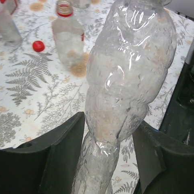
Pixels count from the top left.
> Hey, how wide's the loose red cap at pixel [38, 46]?
(a) 6.6 centimetres (b) 3.0 centimetres
(b) 3.0 centimetres
> Report the depth value at the loose red cap at pixel [38, 46].
(a) 40.1 centimetres (b) 20.3 centimetres
(a) 40.1 centimetres
